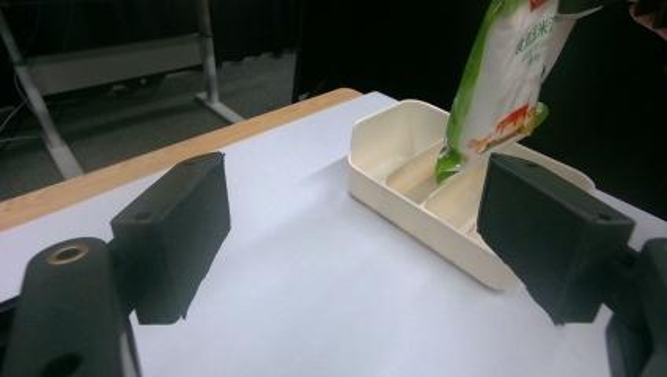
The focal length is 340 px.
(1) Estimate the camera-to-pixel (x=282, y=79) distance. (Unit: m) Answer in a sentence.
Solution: From where the picture was taken, pixel (x=282, y=79) is about 2.34 m away.
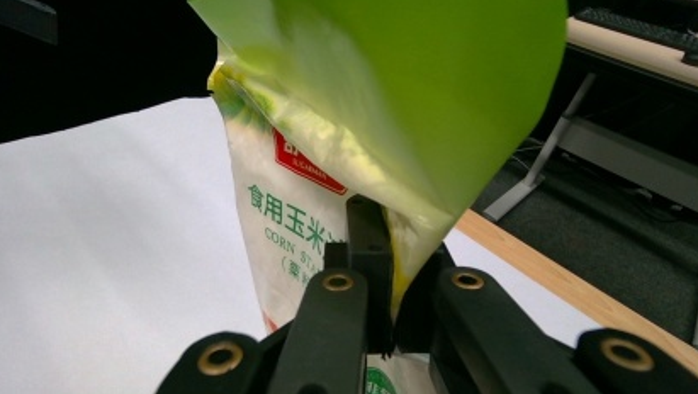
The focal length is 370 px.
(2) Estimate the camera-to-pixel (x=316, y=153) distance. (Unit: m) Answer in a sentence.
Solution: From where the picture was taken, pixel (x=316, y=153) is about 0.09 m away.
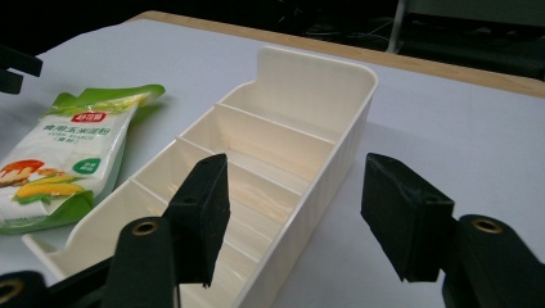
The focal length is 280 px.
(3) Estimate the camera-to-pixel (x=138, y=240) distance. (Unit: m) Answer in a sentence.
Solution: From where the picture was taken, pixel (x=138, y=240) is about 0.06 m away.
